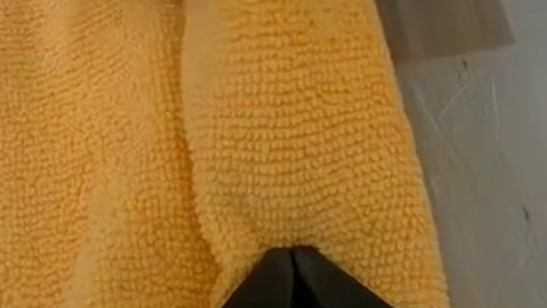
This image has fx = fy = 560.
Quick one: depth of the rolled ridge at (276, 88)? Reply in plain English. 11.8 centimetres from the camera.
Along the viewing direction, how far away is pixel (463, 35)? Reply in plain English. It's roughly 14.4 centimetres from the lens.
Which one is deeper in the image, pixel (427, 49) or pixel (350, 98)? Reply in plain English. pixel (427, 49)
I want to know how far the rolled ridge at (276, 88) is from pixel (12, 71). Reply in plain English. 7.6 centimetres
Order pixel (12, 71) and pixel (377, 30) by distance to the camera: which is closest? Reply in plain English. Pixel (377, 30) is the nearer one.
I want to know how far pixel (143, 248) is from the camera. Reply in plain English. Estimated at 12.0 centimetres.
